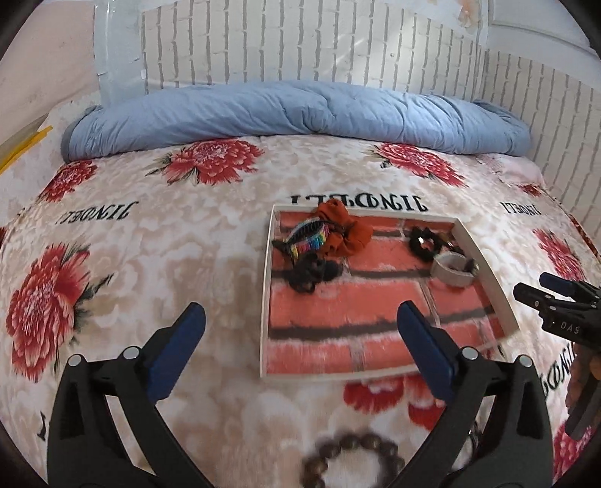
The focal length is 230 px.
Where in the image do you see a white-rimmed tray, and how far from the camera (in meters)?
[265,300], 0.231 meters

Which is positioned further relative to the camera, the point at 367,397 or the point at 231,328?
the point at 231,328

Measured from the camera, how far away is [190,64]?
73.7 cm

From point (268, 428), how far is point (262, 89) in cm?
79.9

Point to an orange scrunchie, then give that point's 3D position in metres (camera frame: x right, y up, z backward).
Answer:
(349, 232), at (0.065, 0.015, -0.309)

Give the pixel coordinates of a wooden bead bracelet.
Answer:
[349, 463]

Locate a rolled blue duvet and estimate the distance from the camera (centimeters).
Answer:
(300, 111), 60.9 centimeters

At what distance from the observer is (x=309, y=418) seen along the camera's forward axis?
17.1cm

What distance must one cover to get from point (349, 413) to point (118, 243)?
0.402 m

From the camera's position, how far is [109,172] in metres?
0.500

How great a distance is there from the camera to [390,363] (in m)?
0.209

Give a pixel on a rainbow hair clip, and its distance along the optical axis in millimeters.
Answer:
(307, 240), 288 millimeters

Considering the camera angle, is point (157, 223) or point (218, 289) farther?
point (157, 223)

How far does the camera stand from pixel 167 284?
261mm

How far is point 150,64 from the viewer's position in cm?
67.6

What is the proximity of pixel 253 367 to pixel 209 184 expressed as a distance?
36.4 centimetres

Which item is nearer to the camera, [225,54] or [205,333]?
[205,333]

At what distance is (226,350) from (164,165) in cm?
50.8

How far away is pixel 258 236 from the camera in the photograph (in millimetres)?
336

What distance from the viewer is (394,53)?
0.785 m

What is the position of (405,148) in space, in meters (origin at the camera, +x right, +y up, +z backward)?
(0.344, 0.311, -0.670)

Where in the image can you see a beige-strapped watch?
[452, 268]

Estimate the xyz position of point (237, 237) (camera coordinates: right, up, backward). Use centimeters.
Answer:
(-9.1, 1.0, -33.2)
